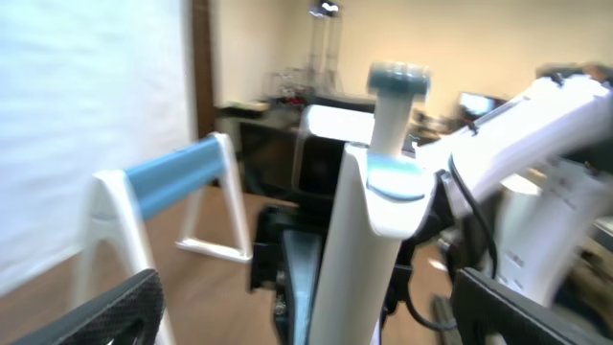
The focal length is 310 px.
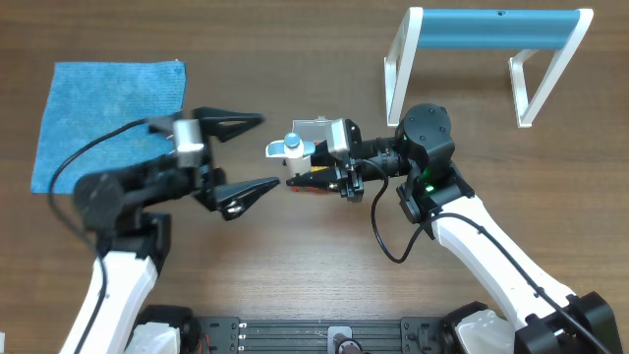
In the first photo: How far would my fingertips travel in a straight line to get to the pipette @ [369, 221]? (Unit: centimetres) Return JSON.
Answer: {"value_cm": 3.2}
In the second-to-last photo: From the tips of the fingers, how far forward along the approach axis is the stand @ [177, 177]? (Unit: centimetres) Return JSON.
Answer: {"value_cm": 34.9}
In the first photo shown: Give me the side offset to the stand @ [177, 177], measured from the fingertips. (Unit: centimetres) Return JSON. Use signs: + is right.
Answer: {"right_cm": -21.5}
